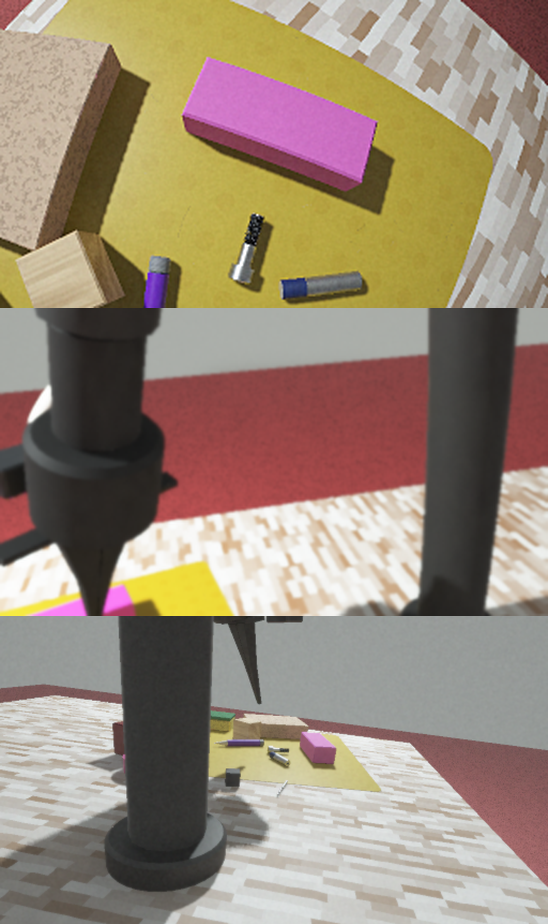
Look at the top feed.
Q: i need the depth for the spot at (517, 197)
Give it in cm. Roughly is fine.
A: The range from the camera to the spot at (517, 197) is 23 cm.
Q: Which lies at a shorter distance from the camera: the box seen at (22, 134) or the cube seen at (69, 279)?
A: Of the cube seen at (69, 279) and the box seen at (22, 134), the one nearer the lens is the cube.
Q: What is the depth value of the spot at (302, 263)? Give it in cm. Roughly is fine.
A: The depth of the spot at (302, 263) is 19 cm.
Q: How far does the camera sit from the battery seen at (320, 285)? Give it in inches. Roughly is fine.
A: Along the camera's viewing axis, the battery seen at (320, 285) is 7 in out.
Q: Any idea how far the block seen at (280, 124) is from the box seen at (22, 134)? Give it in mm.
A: The actual distance between the block seen at (280, 124) and the box seen at (22, 134) is close to 134 mm.
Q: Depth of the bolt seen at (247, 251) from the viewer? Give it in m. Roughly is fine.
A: Looking through the camera, the bolt seen at (247, 251) is about 0.18 m away.
